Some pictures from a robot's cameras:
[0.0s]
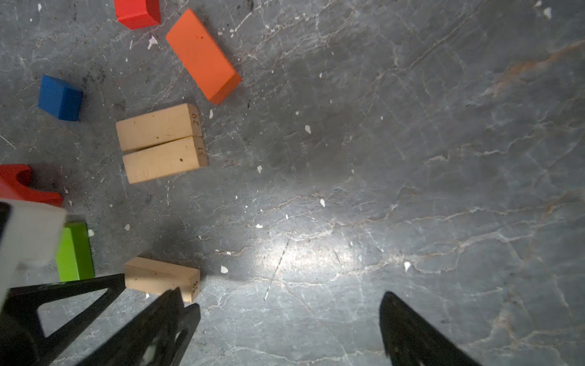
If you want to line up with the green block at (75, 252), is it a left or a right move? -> Left!
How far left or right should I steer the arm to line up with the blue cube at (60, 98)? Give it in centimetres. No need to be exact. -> Should be 20 cm to the left.
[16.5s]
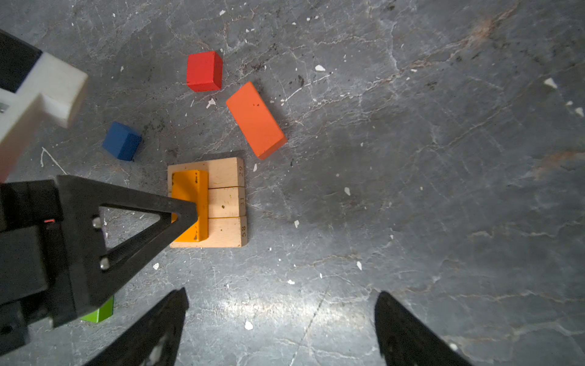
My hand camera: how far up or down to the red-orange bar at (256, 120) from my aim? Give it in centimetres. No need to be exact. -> Should be 5 cm up.
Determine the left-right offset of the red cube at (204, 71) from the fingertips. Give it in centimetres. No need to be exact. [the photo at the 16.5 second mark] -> About 7 cm to the left, I think.
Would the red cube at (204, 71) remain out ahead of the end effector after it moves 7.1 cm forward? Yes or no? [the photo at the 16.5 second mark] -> Yes
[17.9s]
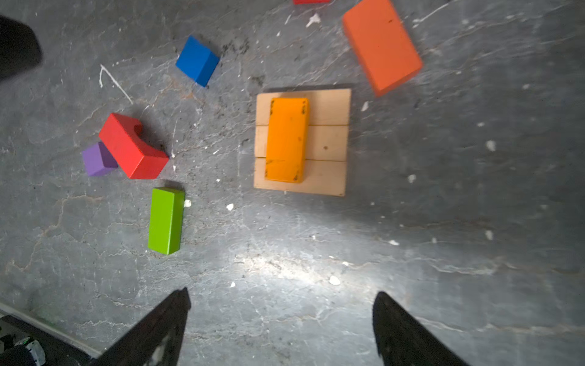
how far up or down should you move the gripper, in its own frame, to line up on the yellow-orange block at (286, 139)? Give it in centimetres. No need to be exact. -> Looks like 5 cm up.
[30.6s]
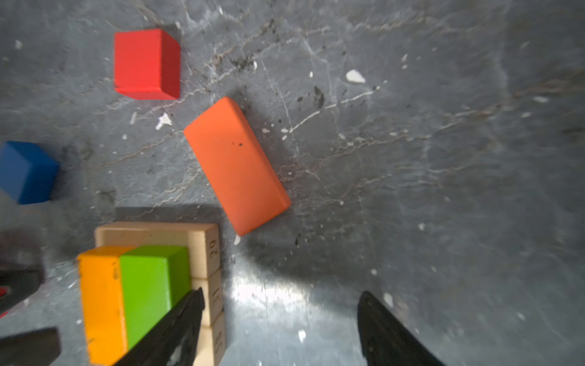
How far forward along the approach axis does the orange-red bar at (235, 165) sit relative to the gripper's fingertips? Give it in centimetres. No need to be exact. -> Something like 3 cm.
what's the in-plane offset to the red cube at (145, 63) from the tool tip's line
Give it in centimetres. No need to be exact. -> The move is 7 cm to the left and 9 cm up.
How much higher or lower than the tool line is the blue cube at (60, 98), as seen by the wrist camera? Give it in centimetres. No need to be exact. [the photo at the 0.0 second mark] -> The blue cube at (60, 98) is 7 cm up.
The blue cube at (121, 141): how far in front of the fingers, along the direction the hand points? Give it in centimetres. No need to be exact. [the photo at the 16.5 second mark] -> 15 cm.
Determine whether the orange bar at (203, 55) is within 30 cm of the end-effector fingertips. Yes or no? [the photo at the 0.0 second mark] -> Yes
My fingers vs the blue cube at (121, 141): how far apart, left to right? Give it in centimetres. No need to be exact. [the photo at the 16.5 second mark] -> 16 cm to the left, more or less.
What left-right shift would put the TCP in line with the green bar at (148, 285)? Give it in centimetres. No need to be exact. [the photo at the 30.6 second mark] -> Looks like 6 cm to the left.
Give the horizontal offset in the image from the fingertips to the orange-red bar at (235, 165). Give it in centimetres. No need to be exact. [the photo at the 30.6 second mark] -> 2 cm to the left, roughly.
